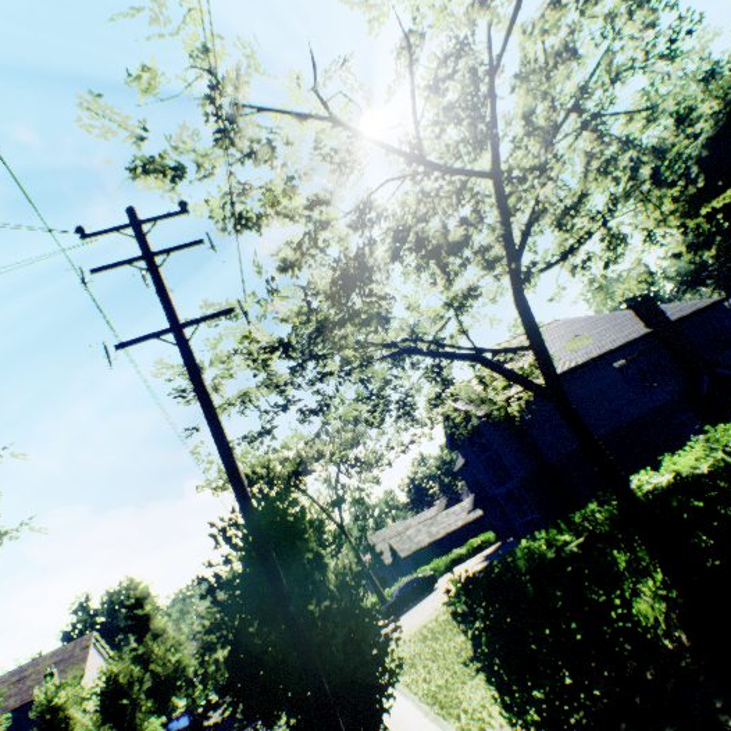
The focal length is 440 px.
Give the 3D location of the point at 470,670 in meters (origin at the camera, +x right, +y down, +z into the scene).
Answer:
(3.33, 9.78, 13.91)

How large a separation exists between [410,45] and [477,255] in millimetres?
4776

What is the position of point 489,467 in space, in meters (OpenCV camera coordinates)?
(6.72, 5.62, 24.29)

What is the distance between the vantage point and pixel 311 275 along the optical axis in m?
11.5

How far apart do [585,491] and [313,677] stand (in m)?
17.4

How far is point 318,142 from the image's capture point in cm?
846

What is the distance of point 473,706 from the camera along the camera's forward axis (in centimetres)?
1117

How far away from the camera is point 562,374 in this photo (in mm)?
21913

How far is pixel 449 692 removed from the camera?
13.1m

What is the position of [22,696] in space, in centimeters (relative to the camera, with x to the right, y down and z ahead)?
(-3756, 3631, 4550)

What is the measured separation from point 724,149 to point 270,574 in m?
57.8

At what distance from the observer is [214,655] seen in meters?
7.57

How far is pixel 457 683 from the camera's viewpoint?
1331 centimetres

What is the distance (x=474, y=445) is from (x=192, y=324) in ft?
65.9

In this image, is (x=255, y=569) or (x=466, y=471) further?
(x=466, y=471)

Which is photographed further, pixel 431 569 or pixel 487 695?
pixel 431 569

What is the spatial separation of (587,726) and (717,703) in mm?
1970

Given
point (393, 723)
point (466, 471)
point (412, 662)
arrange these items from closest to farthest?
1. point (393, 723)
2. point (412, 662)
3. point (466, 471)

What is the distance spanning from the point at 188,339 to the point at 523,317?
8.37m

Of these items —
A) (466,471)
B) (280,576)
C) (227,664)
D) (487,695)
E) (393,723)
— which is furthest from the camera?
(466,471)

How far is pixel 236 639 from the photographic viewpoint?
7511mm

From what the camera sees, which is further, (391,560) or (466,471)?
(391,560)

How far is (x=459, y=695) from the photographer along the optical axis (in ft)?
41.3
